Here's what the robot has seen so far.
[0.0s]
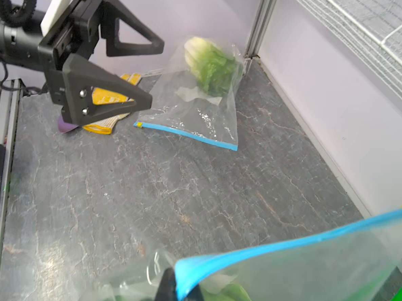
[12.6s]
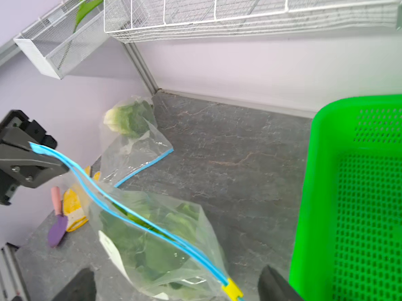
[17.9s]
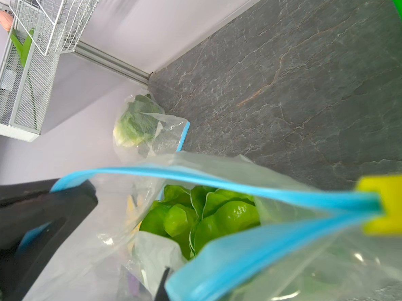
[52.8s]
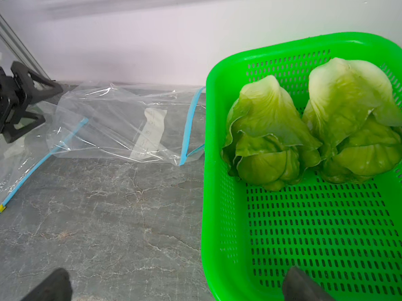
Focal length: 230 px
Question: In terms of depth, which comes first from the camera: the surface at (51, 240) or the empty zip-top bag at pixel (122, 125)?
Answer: the surface at (51, 240)

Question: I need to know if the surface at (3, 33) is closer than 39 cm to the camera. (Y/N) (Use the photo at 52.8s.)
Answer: N

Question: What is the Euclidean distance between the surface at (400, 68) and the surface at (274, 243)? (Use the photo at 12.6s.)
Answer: about 35.1 cm

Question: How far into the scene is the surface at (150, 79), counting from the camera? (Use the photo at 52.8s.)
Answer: about 58.5 cm

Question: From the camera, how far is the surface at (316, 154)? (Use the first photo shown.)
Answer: about 59.1 cm

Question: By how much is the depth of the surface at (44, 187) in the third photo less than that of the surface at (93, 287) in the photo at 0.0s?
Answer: 26.3 cm

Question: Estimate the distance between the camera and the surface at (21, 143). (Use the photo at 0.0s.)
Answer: about 49.5 cm

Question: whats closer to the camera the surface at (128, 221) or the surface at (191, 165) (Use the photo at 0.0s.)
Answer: the surface at (128, 221)

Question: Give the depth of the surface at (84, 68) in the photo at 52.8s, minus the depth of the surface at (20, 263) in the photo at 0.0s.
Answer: 26.9 cm

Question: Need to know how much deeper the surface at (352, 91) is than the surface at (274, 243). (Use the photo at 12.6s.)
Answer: about 7.4 cm

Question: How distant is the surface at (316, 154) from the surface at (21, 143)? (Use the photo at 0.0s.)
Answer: about 70.6 cm

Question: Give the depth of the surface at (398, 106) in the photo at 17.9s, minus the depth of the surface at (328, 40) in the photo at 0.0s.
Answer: -28.6 cm

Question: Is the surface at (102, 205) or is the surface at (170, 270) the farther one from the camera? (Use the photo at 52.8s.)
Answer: the surface at (102, 205)

